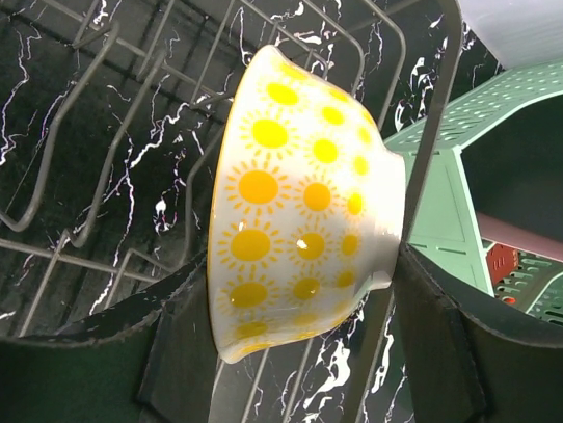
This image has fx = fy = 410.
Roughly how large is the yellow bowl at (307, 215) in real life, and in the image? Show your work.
Actual size ≈ 8.4 cm
Edges: (295, 340), (320, 79)
Size in the image = sqrt((320 - 295)^2 + (340 - 79)^2) = 262 px
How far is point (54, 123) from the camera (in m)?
0.207
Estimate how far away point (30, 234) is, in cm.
20.3
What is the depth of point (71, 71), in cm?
21.0
